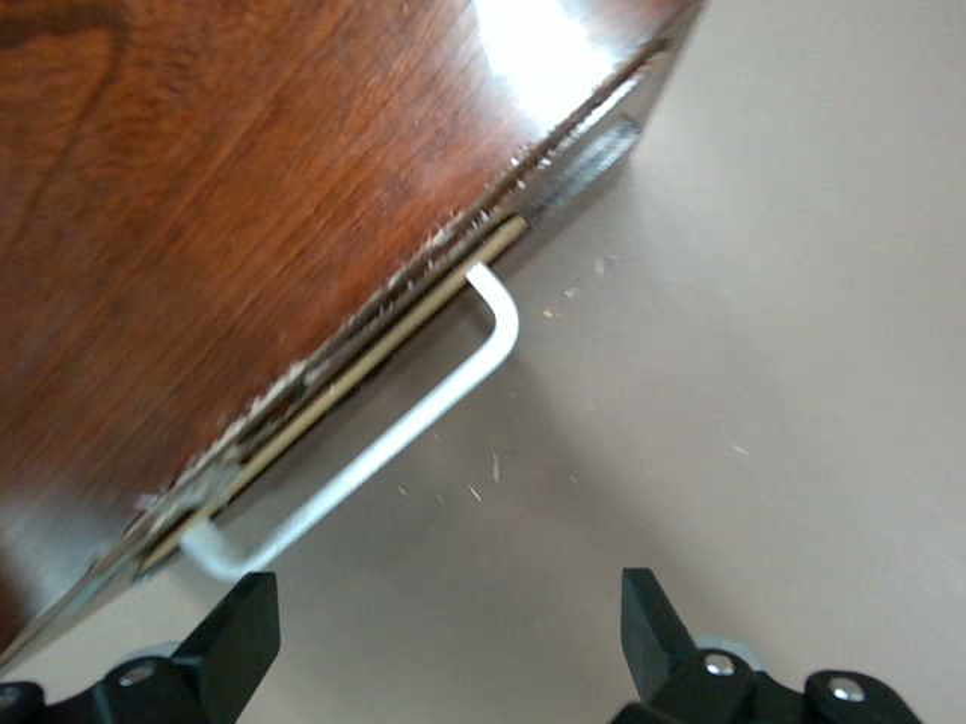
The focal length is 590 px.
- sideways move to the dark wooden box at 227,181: 0.058 m left
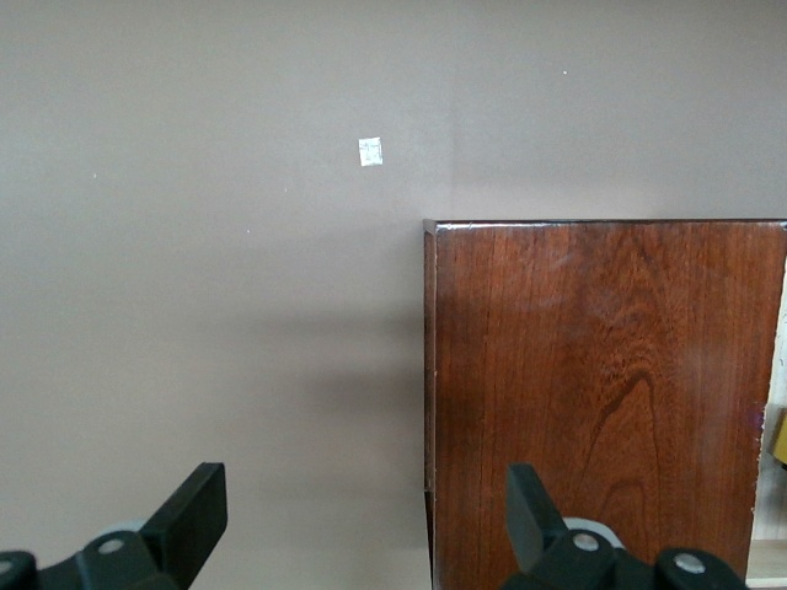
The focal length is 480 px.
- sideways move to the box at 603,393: 0.166 m right
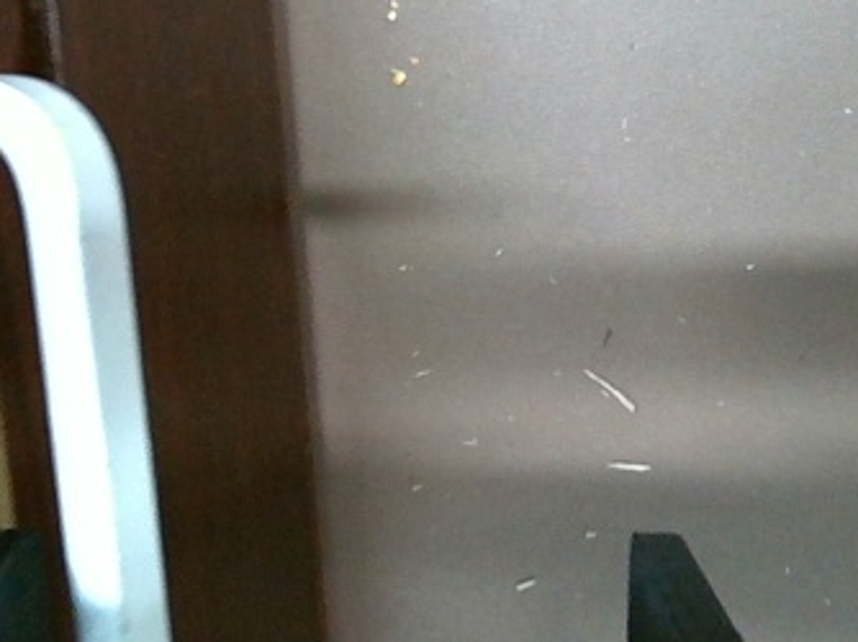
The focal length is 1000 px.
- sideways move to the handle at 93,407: 0.030 m left
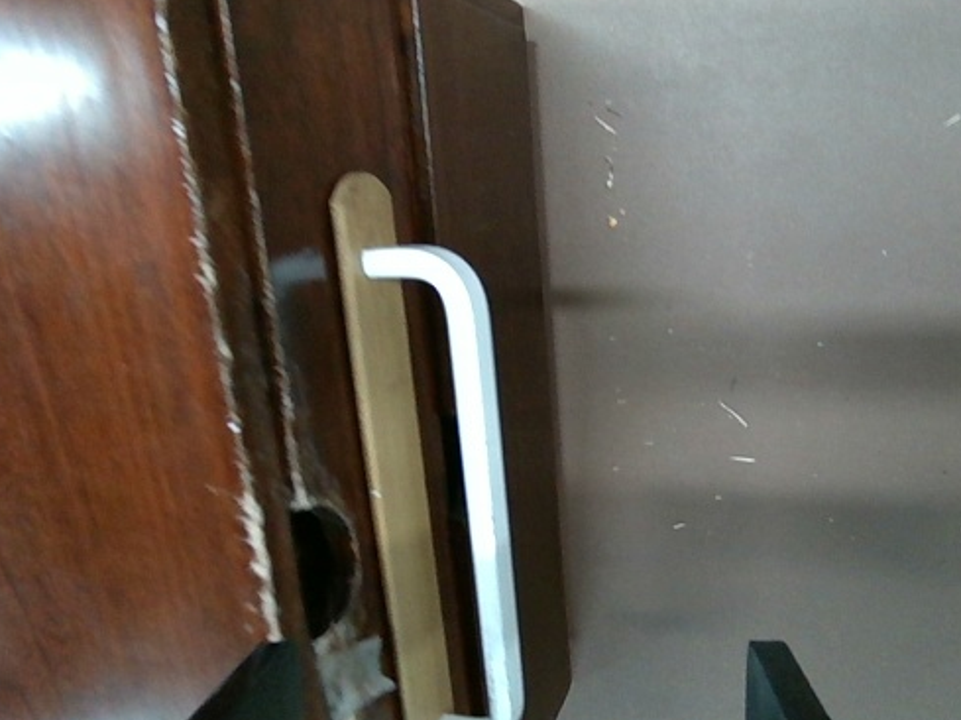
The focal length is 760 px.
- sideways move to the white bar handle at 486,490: 0.014 m left
